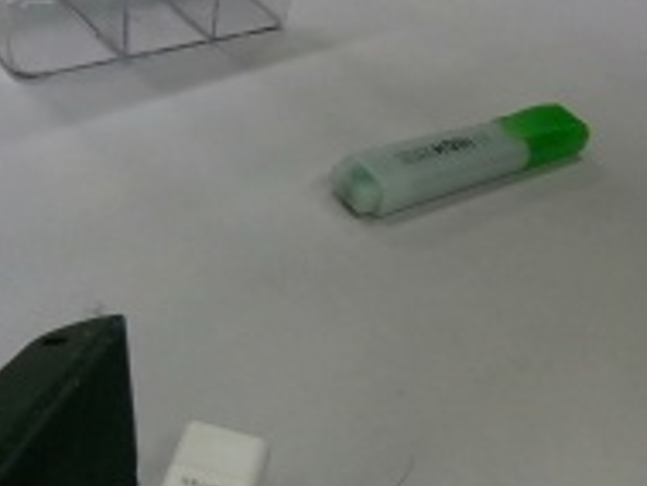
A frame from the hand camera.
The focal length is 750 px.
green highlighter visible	yes
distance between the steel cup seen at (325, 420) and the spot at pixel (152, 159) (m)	not in view
